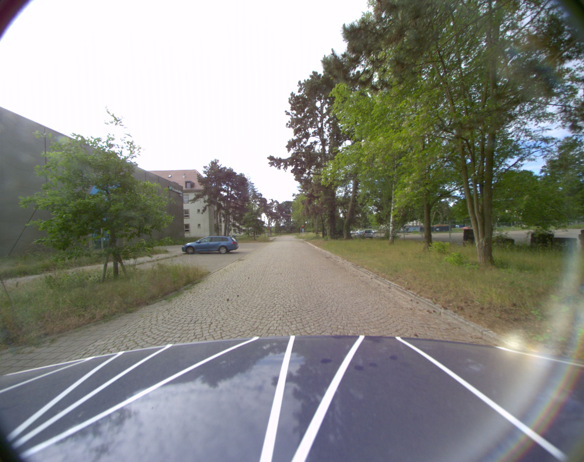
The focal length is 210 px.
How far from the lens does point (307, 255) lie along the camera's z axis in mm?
14479

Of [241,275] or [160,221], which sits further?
[241,275]

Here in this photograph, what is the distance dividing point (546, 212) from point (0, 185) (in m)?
29.1

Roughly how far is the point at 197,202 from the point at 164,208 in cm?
4600

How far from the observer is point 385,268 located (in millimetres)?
7585

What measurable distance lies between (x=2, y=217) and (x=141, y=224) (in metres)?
15.2

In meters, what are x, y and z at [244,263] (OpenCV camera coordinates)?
(-2.93, 1.79, 12.28)

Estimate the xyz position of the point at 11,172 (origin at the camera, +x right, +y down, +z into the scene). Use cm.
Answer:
(-1876, -408, 1368)

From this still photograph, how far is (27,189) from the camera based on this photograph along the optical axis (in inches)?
568

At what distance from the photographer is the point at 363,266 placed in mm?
8428

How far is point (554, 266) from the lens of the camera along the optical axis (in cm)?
628

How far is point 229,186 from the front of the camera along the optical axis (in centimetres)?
4958

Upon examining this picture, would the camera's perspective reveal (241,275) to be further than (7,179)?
No

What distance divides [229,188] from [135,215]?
134ft

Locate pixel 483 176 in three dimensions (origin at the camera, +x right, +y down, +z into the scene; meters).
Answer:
(6.02, -1.80, 6.48)

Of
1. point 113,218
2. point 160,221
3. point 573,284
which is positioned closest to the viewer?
point 573,284

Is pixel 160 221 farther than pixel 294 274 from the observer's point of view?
No

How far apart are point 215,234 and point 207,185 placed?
12500mm

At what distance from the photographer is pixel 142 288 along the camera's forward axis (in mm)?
5346

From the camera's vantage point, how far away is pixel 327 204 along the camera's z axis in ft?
69.3

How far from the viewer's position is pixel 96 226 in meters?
6.64

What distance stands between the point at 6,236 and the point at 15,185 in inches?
138

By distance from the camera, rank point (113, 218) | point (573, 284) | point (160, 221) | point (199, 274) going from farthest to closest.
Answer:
1. point (199, 274)
2. point (160, 221)
3. point (113, 218)
4. point (573, 284)
